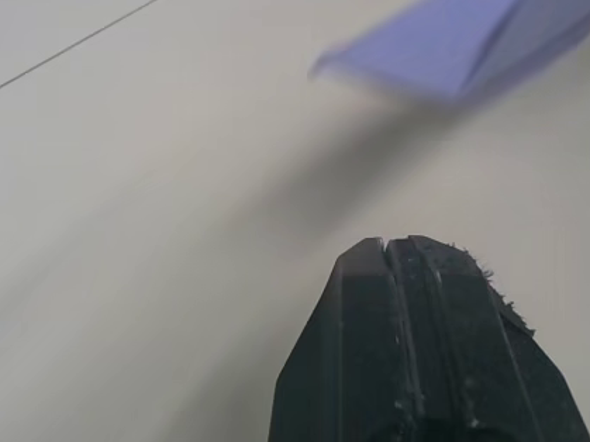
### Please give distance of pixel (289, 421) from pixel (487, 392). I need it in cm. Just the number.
2.3

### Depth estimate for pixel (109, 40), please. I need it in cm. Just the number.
22.9

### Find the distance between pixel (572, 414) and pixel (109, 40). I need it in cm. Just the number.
22.1

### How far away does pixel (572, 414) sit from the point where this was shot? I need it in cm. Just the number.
5.9

